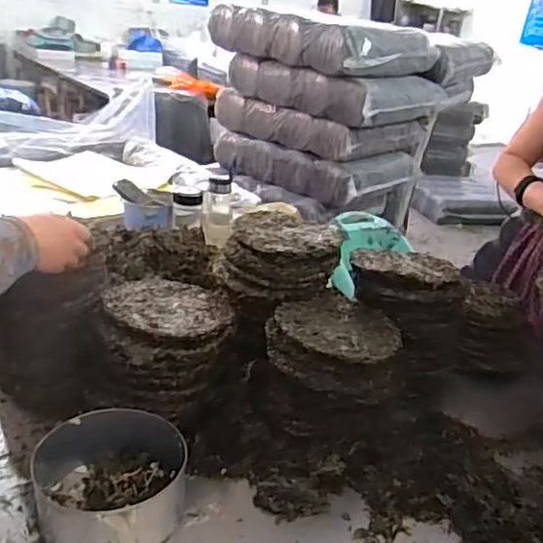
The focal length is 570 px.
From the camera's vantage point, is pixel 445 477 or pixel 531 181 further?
pixel 531 181

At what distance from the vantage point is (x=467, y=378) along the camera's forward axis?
3.799 feet

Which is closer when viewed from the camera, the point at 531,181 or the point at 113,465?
the point at 113,465

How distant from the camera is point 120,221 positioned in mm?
1557

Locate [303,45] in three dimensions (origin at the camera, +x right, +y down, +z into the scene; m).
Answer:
(0.158, -1.057, 2.773)

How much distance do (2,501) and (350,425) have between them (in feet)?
1.718

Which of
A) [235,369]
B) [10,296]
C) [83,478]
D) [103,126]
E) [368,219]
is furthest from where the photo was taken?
[103,126]

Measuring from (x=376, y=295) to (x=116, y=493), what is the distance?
1.764 feet

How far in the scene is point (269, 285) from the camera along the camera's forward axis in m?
0.977

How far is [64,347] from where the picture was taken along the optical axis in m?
0.908

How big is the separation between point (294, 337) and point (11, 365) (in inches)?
18.07

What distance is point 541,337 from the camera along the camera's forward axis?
1.362 metres

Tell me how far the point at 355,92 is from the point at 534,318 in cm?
165.8

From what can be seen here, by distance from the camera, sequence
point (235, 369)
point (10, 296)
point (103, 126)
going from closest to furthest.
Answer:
point (10, 296), point (235, 369), point (103, 126)

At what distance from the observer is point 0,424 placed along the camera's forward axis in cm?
90.8

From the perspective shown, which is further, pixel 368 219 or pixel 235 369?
pixel 368 219

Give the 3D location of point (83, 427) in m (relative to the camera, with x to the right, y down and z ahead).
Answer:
(-0.271, 0.227, 0.823)

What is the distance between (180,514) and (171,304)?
0.333 m

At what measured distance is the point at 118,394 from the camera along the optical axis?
83.8 centimetres

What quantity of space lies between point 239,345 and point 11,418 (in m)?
0.389

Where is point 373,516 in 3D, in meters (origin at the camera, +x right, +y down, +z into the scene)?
(0.150, 0.360, 0.796)

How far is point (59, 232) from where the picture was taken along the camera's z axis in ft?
2.621

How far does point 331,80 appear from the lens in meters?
2.772
